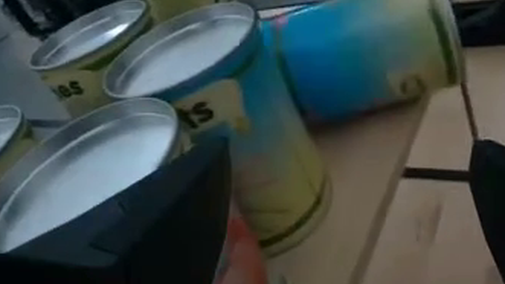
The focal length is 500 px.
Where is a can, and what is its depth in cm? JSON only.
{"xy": [199, 63], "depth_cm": 19.2}
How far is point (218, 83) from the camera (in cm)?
19.2
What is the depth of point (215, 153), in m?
0.094
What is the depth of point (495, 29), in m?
0.542
